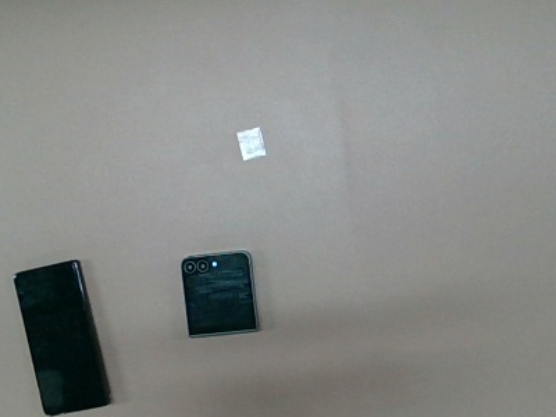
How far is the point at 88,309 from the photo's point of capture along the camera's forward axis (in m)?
0.555

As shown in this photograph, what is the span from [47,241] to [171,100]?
0.197m

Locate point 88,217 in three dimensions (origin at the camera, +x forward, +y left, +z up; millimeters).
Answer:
(559, 199, -10)

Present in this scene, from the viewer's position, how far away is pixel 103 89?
558 millimetres

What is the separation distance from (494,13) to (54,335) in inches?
21.82

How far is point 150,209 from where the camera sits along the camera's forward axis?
0.557m

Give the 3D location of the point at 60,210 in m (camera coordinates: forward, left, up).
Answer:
(0.559, 0.229, -0.002)

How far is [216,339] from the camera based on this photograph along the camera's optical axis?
55.4 centimetres

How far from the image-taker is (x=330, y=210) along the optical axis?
0.551 meters

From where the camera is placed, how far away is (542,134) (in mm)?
545

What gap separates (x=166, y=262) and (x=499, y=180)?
34.9 centimetres

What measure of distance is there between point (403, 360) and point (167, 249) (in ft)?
0.884

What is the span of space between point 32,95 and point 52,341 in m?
0.258

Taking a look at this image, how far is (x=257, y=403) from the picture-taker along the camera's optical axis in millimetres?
553

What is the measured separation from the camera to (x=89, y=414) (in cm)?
55.8

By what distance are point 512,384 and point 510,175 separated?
0.697ft

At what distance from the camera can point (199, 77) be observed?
0.555 metres

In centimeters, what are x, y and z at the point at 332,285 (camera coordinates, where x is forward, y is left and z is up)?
(55.1, -5.6, -7.9)
